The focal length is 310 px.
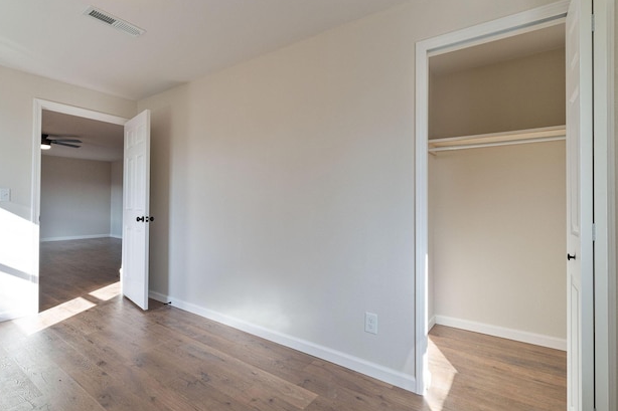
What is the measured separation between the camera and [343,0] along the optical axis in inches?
77.9

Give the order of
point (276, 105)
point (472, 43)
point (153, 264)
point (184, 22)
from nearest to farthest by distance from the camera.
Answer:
point (472, 43), point (184, 22), point (276, 105), point (153, 264)

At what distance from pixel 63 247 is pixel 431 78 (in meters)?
8.59

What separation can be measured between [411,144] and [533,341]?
6.84 feet

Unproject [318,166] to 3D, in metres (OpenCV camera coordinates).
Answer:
(0.07, -0.31, 2.40)

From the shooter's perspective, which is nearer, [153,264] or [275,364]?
[275,364]

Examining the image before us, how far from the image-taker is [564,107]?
8.29ft

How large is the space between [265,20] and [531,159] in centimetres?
246

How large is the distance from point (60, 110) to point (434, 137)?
4.08 meters

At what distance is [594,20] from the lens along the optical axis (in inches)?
46.7

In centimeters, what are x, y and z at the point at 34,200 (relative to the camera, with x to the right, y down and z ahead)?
(-285, -5, 320)

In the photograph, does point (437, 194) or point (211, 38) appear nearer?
point (211, 38)

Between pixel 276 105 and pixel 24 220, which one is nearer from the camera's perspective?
pixel 276 105

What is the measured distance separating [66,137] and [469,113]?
7.50 m

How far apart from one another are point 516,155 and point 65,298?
198 inches

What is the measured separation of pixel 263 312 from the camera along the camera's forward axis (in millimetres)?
2742

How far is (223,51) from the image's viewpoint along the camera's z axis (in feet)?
8.83

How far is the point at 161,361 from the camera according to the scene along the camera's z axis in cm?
228

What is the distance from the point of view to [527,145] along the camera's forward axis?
8.71ft

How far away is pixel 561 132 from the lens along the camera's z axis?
238 centimetres

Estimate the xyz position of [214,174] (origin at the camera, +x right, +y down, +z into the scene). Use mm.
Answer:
(-956, -319, 3133)

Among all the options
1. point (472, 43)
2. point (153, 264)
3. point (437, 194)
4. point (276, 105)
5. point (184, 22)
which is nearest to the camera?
point (472, 43)

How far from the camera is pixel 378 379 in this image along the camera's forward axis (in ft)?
6.85
